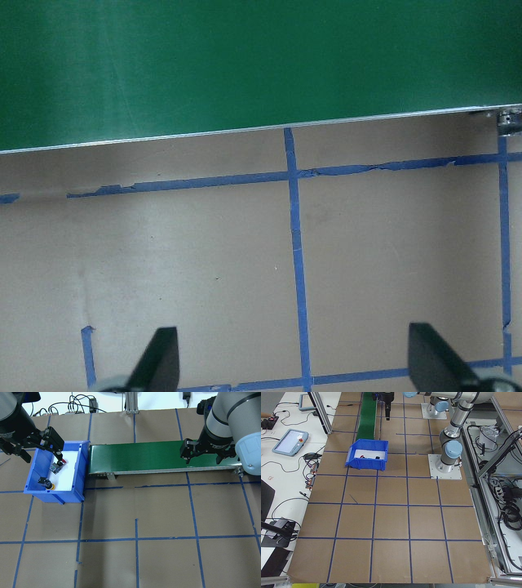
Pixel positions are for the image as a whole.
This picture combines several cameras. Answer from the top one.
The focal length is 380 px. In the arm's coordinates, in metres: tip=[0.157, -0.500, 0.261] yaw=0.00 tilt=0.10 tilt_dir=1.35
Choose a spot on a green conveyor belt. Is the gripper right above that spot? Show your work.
Green conveyor belt: at (245, 66)
Going straight down, the gripper lands at: (269, 244)
Gap right in the image ≈ -0.020 m
Gap up in the image ≈ 0.174 m
Image right, in the arm's axes = (cos(yaw), sin(yaw)) = (cos(0.00), sin(0.00)) = (1.000, 0.000)
Image up, in the arm's axes = (-sin(yaw), cos(yaw)) = (0.000, 1.000)
Move = gap right × image right + gap up × image up = -0.020 × (1.000, 0.000) + 0.174 × (0.000, 1.000) = (-0.020, 0.174) m
Target = tip + move = (0.157, -0.500) + (-0.020, 0.174) = (0.137, -0.326) m
Length of the move = √((-0.020)² + 0.174²) = 0.175 m
Lined up (within 0.02 m)? 0.175 ≥ 0.02, so no
